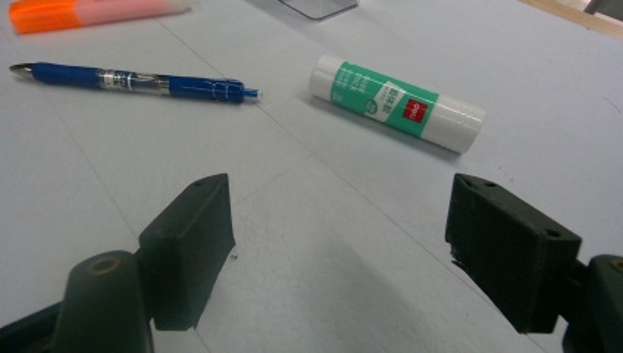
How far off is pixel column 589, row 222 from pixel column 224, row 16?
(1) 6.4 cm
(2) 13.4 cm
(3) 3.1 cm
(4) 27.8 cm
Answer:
4
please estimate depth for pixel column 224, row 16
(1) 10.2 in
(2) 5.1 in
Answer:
1
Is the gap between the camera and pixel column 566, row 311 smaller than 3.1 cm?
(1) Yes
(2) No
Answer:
2
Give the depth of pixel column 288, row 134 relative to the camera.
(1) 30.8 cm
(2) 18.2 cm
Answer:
2
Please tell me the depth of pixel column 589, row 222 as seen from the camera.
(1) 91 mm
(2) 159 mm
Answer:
2
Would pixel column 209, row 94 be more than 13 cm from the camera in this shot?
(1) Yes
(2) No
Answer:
1
